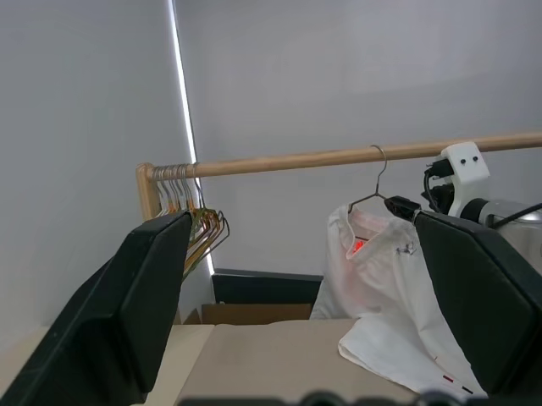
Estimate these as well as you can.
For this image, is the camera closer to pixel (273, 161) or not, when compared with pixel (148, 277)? No
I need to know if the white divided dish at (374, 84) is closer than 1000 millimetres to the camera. I can't find the white divided dish in this picture.
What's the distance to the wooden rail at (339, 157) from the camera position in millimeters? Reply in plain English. Its depth is about 569 millimetres.
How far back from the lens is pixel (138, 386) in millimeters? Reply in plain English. It's roughly 71 millimetres from the lens.
